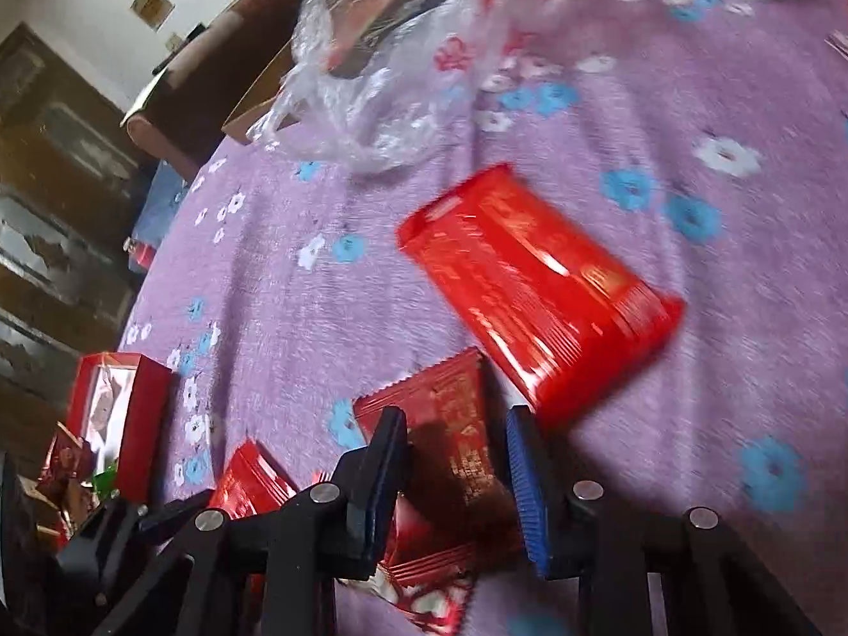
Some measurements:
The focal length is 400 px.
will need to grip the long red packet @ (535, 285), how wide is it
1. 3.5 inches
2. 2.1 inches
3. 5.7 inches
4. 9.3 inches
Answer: 2
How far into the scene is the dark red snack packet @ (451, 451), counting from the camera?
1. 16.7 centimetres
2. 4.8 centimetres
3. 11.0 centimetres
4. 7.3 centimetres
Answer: 3
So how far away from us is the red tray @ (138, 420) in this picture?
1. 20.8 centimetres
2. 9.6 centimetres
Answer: 1
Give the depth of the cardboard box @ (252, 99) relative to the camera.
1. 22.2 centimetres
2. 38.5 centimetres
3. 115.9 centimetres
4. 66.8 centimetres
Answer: 2
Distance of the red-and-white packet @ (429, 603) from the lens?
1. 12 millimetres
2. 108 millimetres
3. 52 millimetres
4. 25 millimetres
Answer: 2
